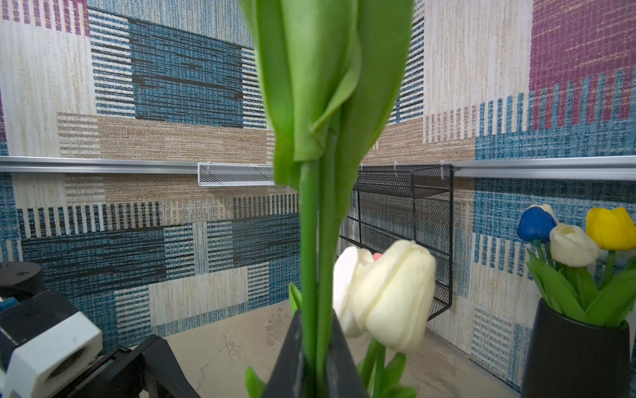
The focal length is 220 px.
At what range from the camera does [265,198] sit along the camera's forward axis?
2.341ft

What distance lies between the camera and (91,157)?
1.684ft

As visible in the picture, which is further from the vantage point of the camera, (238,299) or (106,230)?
(238,299)

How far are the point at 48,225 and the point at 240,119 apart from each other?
1.595 feet

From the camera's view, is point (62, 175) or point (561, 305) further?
point (62, 175)

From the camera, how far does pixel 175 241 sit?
1.994 feet

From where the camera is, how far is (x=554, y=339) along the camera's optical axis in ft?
0.878

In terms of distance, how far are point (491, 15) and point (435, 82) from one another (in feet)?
0.444

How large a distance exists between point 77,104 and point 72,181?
161 millimetres

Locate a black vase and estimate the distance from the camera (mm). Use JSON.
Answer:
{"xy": [574, 352], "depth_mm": 252}

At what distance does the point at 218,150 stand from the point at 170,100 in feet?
0.521

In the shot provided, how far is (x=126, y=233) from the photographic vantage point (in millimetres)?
556

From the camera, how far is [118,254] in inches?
21.79

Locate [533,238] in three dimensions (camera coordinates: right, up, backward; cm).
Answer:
(26.9, -4.9, -27.5)

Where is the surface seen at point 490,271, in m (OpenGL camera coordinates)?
(0.363, -0.144, -0.462)

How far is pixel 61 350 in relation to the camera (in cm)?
12.8

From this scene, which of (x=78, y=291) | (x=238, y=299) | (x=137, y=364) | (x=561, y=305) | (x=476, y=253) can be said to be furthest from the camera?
(x=238, y=299)

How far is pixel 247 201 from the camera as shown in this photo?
689 mm
